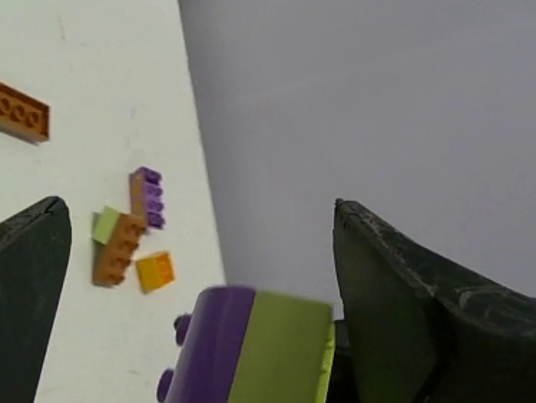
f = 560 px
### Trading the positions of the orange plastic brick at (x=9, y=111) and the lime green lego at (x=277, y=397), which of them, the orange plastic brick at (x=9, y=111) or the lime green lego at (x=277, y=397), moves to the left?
the lime green lego

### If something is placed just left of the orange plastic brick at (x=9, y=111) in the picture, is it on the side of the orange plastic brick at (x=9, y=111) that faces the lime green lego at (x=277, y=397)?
no

